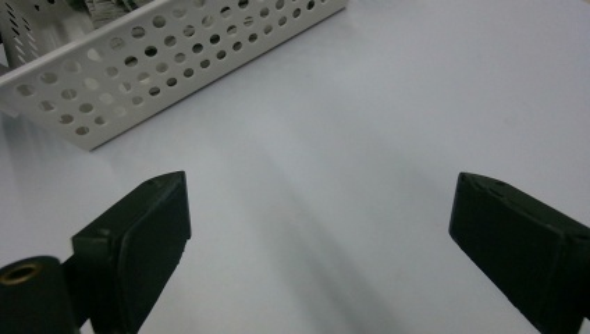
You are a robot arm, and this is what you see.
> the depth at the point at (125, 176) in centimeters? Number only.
22.6
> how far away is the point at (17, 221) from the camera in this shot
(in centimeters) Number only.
22.0
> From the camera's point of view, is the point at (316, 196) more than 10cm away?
yes
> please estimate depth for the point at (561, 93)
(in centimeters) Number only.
21.4
